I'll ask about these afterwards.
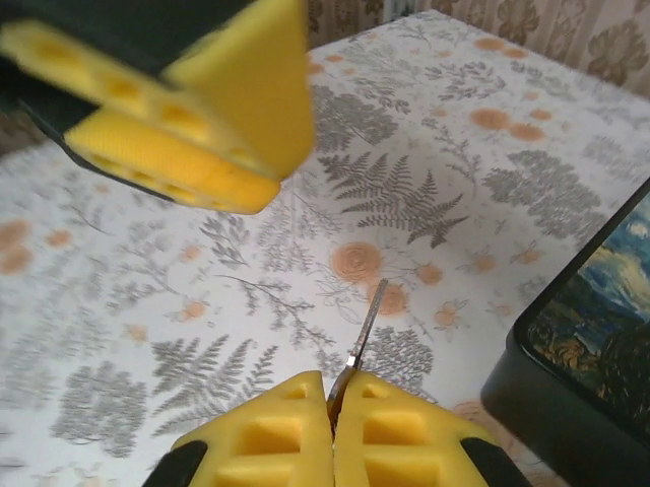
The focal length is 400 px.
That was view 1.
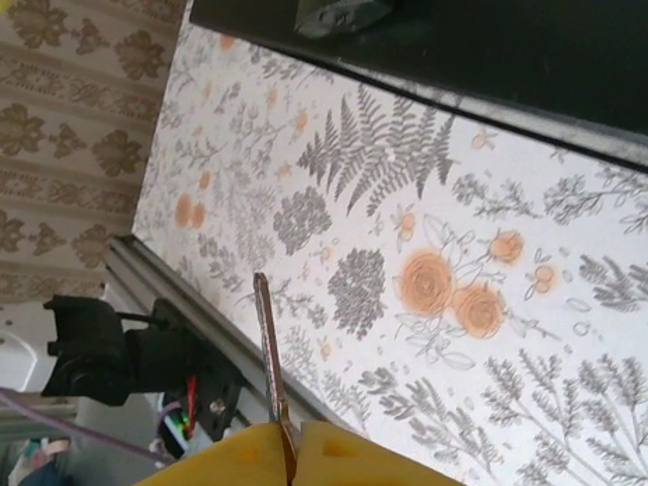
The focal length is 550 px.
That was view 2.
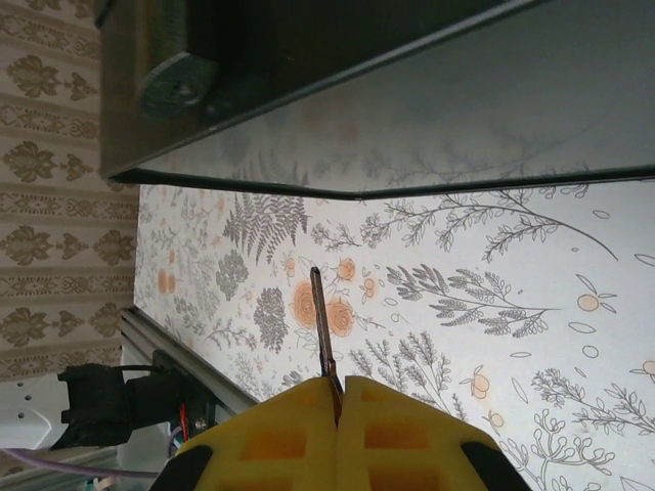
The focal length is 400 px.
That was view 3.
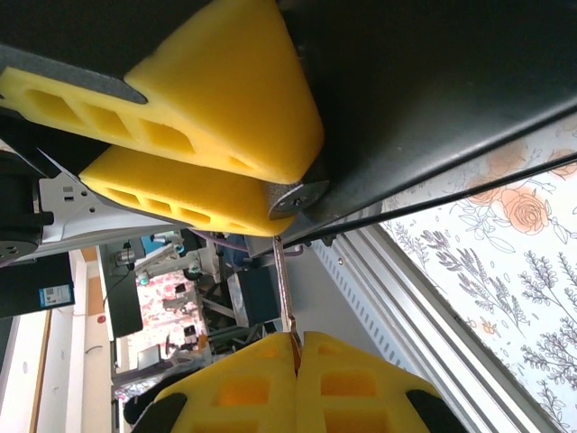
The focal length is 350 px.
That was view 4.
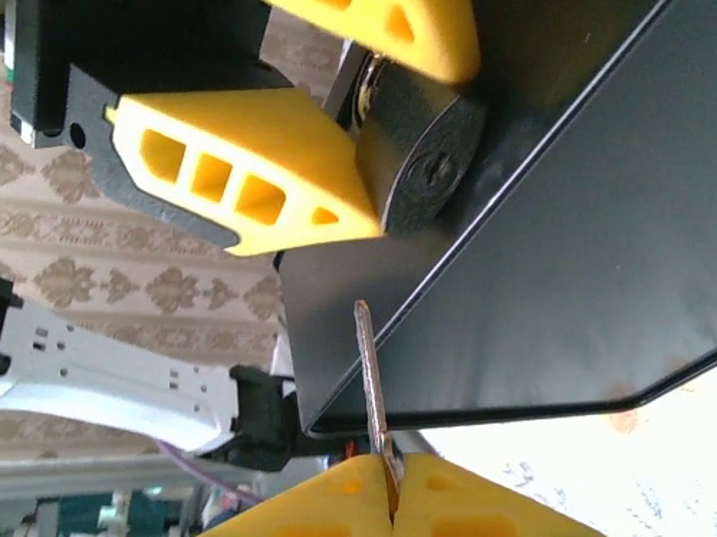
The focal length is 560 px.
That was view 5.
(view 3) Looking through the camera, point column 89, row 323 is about seventy-five centimetres away.
